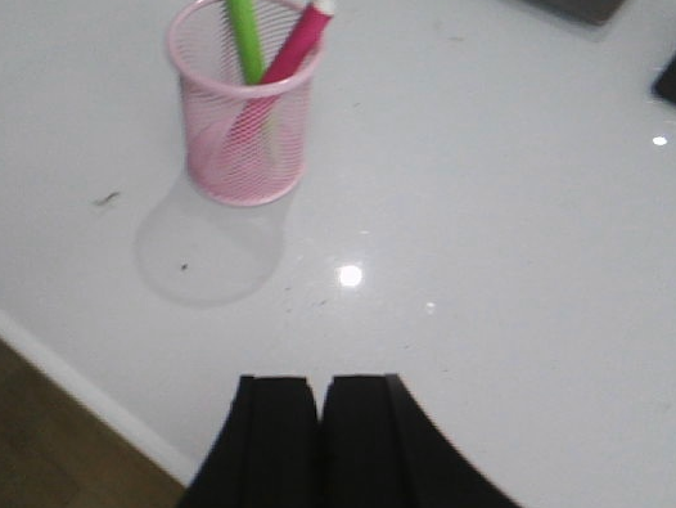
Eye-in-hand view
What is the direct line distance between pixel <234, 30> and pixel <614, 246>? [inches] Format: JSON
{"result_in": 11.0}
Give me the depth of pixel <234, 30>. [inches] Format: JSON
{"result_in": 14.8}
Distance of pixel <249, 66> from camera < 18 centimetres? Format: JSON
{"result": false}
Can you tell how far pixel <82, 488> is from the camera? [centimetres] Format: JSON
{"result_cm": 103.0}
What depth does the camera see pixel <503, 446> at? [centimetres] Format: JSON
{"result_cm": 34.2}
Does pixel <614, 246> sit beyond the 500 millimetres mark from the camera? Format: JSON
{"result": false}
